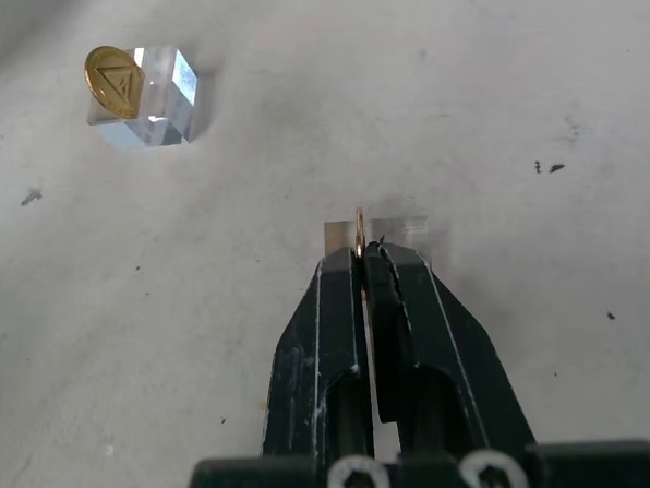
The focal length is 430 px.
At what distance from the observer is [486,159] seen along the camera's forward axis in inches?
5.61

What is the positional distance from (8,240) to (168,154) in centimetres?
6.4

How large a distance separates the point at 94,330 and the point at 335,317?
101 millimetres

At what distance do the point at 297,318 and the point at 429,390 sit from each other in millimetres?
24

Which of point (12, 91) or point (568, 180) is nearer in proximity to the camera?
point (568, 180)

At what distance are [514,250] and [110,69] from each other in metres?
0.142

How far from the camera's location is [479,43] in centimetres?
15.6

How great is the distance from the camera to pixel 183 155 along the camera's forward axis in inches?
6.02

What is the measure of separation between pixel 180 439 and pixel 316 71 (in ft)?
0.432

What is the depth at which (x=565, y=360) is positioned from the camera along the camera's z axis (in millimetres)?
121

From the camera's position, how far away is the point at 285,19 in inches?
6.51

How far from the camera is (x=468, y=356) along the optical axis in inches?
2.53

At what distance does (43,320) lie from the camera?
0.455ft

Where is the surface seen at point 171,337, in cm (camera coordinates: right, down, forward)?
(-4.8, 2.9, 13.4)

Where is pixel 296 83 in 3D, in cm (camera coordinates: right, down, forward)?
(-1.1, -5.9, 15.7)

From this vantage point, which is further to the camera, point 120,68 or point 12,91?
point 12,91

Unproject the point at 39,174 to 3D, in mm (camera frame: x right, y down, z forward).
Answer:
(-106, -26, 155)

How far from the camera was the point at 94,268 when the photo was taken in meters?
0.143

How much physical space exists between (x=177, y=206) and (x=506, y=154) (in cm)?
11.3

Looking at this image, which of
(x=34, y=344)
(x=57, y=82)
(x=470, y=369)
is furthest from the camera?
(x=57, y=82)

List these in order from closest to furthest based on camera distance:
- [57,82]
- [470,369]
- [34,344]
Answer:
1. [470,369]
2. [34,344]
3. [57,82]

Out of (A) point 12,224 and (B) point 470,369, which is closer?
(B) point 470,369

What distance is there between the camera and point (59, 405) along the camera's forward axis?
130 mm
